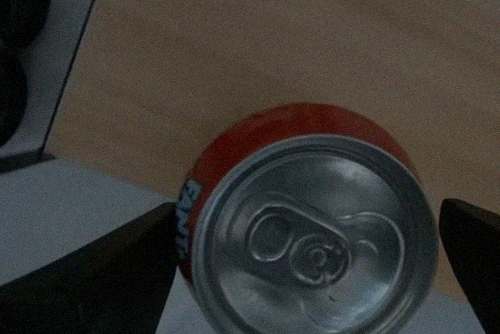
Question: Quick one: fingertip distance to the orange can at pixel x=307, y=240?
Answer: Distance is 0.021 metres.

